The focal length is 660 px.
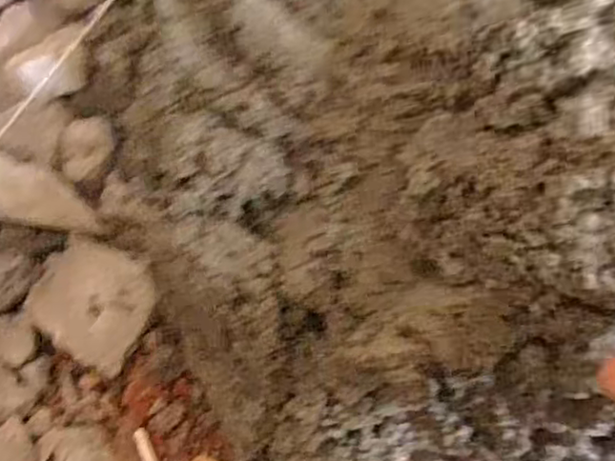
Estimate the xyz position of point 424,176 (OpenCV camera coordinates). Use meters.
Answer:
(0.070, -0.031, 0.456)

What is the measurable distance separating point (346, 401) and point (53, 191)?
0.879ft

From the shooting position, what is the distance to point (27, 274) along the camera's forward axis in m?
0.51

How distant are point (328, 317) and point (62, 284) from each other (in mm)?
217

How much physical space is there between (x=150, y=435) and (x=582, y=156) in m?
0.33

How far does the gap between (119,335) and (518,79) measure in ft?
1.04

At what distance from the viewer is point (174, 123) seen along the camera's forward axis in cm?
45.9

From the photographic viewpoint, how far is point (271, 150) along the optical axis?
1.519 ft

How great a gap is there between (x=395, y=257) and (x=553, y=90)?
5.17 inches

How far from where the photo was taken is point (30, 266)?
0.51 metres

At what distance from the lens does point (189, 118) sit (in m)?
0.46

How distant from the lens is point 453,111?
0.46 metres

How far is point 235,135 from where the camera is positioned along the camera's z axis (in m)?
0.45

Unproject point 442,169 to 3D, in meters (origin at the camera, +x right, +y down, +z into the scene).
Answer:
(0.080, -0.035, 0.453)

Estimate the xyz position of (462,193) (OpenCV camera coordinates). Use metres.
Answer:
(0.092, -0.019, 0.450)

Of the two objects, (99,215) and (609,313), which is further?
(99,215)

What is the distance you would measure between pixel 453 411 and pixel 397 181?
168 millimetres

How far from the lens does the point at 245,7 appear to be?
469mm

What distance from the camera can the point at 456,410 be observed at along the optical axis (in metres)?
0.49
